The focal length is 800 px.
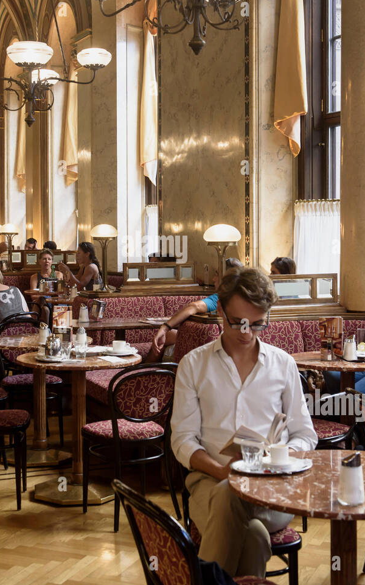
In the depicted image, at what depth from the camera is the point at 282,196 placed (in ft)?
28.1

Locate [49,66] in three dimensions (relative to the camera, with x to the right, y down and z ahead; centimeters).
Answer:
(-267, -454, 1584)

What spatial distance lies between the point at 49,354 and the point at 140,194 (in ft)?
26.7

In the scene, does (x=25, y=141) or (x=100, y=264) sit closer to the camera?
(x=100, y=264)

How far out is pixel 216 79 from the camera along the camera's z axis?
9.19 m

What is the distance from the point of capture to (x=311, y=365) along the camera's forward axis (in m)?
4.87

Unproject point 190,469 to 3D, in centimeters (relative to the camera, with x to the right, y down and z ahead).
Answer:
(3, 64, 293)

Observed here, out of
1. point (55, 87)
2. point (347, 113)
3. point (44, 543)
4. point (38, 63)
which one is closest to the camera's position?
point (44, 543)

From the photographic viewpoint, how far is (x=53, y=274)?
10.9m

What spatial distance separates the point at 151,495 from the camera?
501cm

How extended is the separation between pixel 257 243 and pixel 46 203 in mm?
8766

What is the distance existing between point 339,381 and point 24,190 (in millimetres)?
14982

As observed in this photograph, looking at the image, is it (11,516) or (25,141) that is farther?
(25,141)

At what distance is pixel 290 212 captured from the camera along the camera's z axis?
28.3 ft

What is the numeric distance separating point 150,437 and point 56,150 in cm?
1284

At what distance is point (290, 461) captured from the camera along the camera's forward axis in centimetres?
265

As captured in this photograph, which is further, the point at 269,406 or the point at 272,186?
the point at 272,186

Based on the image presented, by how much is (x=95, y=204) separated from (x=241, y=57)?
5027mm

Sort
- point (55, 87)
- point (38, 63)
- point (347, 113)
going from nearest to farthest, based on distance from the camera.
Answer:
point (347, 113) → point (38, 63) → point (55, 87)

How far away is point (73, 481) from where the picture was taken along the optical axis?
16.6 feet

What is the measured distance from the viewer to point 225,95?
29.5ft

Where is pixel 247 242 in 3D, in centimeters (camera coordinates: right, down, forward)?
(69, -53, 855)

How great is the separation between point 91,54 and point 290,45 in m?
2.05
